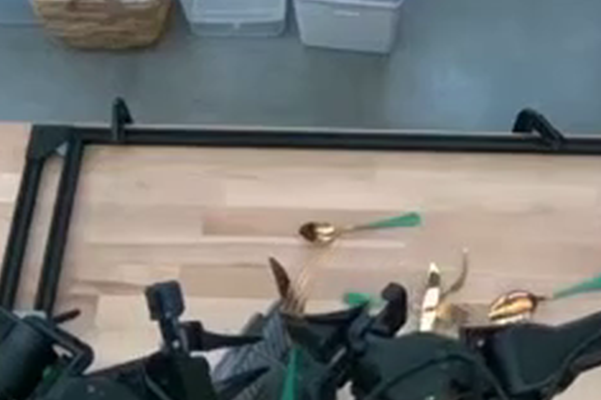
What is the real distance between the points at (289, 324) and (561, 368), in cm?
28.3
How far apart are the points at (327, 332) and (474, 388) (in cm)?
16.1
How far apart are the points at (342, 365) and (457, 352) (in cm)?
15.0
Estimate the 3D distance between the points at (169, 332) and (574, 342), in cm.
36.6
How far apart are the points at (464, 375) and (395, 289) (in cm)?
16.1
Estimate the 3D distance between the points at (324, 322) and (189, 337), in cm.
14.7
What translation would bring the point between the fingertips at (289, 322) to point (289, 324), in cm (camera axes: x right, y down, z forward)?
0.1, 0.2, -1.1
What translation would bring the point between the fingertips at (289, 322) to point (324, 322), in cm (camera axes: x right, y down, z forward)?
3.8, -0.1, -2.4
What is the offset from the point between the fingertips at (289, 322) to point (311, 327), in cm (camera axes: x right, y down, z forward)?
2.6, 0.3, -3.8
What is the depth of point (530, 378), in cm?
72.4
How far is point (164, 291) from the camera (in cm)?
72.3
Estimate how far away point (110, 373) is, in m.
0.71
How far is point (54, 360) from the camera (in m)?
0.69
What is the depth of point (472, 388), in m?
0.72
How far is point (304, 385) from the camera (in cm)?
74.1
